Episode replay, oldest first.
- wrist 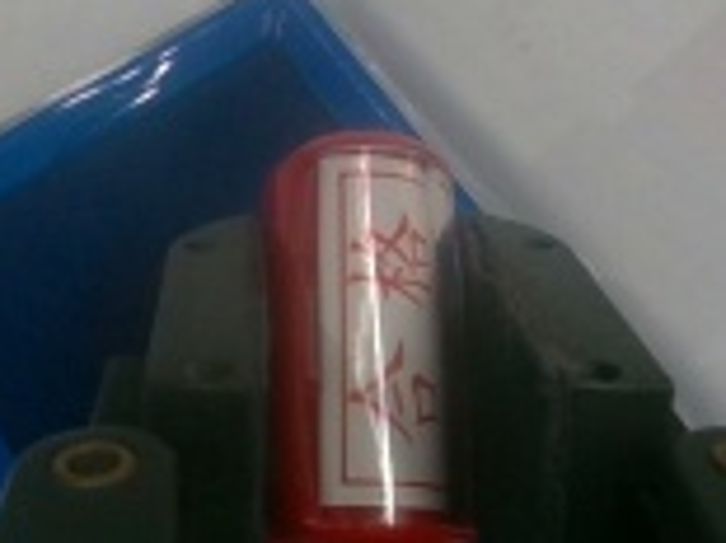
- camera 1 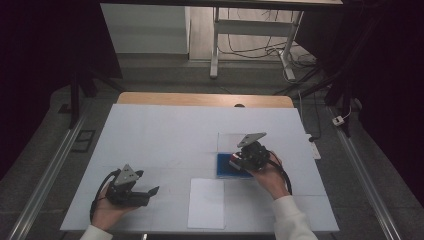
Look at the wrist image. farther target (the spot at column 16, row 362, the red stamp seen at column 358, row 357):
spot at column 16, row 362
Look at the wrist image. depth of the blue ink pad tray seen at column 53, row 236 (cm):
14
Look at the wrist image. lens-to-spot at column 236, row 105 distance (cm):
15
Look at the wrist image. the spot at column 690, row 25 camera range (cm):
19
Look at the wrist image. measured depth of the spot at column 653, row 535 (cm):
8
